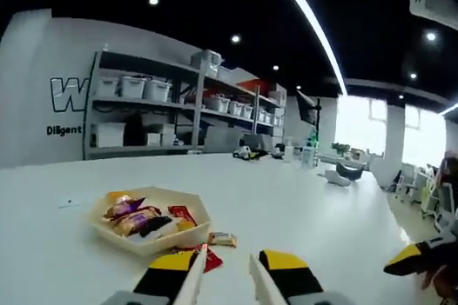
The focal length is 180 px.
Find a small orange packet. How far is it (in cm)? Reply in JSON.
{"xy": [223, 239], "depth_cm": 25.1}
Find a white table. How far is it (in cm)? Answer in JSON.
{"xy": [312, 215], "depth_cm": 37.9}
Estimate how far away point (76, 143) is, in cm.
174.2
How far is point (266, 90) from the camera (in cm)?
456.4
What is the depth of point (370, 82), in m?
3.359
